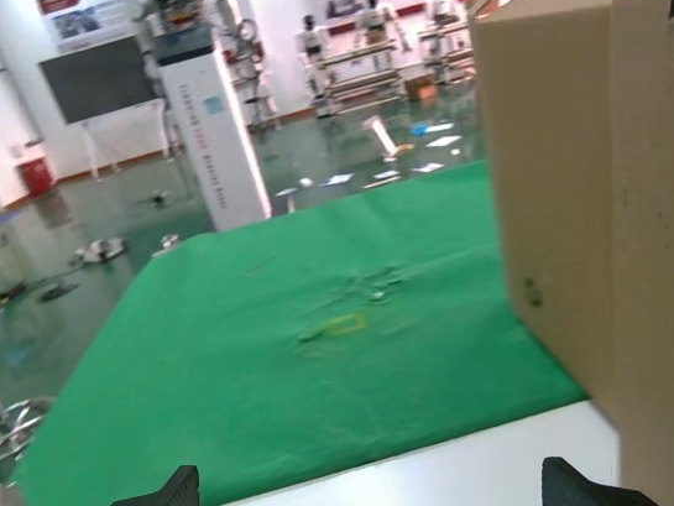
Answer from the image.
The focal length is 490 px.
[request] the spot at pixel (x=37, y=173) further than 30 ft from cam
[reply] No.
[request] the spot at pixel (x=136, y=225) further than 20 ft from cam
[reply] No.
[request] the spot at pixel (x=296, y=201) further than 20 ft from cam
[reply] No.
[request] the spot at pixel (x=511, y=140) further than 2 ft from cam
[reply] No.
[request] the spot at pixel (x=182, y=163) further than 8 ft from cam
[reply] Yes.
[request] the spot at pixel (x=69, y=259) further than 6 ft from cam
[reply] Yes.
[request] Estimate the distance from the camera to the spot at pixel (x=259, y=243). In feet, please.
[reply] Approx. 2.4 ft.
